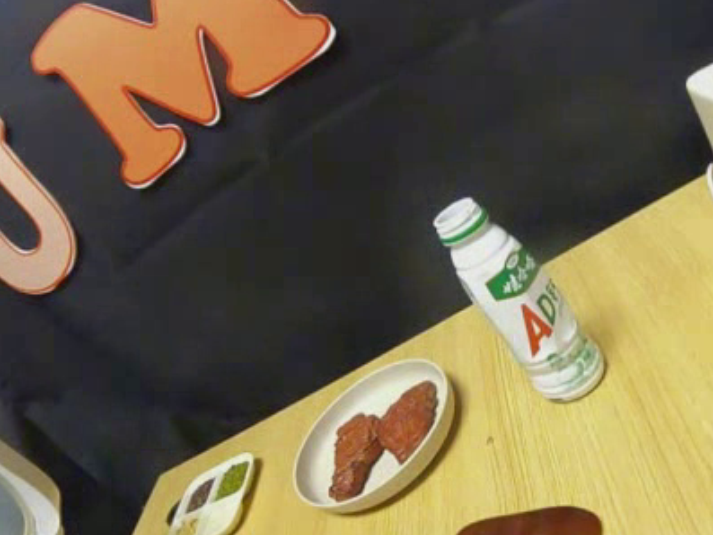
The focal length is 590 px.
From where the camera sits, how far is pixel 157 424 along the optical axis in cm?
111.0

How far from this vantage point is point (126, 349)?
991mm

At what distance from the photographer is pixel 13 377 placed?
1.100 meters

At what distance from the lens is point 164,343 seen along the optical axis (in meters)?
0.967

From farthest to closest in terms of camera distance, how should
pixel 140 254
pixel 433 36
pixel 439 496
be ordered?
pixel 140 254 > pixel 433 36 > pixel 439 496

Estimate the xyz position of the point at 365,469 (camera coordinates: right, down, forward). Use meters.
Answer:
(0.002, 0.223, 0.533)

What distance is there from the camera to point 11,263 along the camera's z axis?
3.071ft

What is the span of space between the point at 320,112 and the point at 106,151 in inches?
13.17

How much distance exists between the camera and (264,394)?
0.996m

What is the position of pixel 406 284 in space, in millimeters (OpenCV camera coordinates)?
(73, 28, 840)

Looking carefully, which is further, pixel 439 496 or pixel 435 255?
pixel 435 255

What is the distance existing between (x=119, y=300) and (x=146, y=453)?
0.480m

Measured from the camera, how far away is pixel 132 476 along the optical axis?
1.214m

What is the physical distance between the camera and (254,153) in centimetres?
77.0

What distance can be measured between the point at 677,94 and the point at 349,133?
0.439 m

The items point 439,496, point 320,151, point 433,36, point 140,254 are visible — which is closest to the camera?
point 439,496

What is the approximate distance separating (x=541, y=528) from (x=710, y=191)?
611mm

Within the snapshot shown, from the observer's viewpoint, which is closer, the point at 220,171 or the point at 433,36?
the point at 433,36

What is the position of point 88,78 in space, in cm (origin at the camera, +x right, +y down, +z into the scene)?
(-40.6, -31.0, 73.7)

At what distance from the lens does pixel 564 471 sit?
371 mm

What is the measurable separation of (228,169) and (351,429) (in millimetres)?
432

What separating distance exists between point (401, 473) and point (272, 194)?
19.02 inches

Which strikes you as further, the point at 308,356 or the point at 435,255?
the point at 308,356
